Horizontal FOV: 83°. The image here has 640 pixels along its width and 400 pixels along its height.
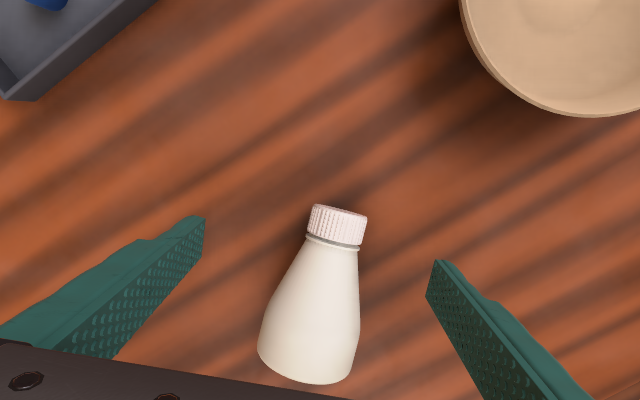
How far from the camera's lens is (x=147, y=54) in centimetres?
20.6

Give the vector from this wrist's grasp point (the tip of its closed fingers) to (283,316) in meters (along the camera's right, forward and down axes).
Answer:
(-0.018, -0.016, 0.028)

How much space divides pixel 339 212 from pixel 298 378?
87 mm

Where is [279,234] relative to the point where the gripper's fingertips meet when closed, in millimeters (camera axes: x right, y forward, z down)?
(-24, 23, -11)

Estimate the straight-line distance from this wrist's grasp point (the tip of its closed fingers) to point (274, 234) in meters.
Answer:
0.038

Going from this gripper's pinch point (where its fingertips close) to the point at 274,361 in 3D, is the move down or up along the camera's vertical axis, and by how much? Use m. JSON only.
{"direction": "down", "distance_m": 0.051}

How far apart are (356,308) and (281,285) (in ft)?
0.142

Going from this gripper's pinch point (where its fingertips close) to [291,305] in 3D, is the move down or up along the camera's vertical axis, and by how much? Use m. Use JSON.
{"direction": "down", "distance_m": 0.022}

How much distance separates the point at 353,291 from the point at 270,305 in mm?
47

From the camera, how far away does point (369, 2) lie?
19.9 cm

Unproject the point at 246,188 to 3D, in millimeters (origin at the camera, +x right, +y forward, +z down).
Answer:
(-45, 223, -7)

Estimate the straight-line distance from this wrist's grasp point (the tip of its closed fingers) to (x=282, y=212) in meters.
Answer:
0.039

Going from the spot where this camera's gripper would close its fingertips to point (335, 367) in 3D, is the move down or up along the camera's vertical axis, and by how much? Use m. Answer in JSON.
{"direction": "down", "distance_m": 0.054}

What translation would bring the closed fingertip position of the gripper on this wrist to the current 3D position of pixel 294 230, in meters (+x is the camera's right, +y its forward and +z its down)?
(-0.015, 0.023, -0.014)

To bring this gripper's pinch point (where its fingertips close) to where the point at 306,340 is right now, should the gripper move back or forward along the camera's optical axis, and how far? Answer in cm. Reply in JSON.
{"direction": "back", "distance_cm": 2.2}

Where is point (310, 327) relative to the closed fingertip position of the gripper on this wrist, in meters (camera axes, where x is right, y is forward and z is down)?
(-0.004, -0.021, 0.032)

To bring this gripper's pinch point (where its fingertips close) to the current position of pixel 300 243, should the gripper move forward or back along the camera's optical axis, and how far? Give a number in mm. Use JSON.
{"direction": "forward", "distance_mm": 24}

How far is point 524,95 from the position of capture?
165 mm

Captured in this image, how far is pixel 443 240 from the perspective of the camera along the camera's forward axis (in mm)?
229

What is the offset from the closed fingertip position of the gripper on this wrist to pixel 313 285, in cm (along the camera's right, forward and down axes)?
(-0.2, -1.6, 1.2)
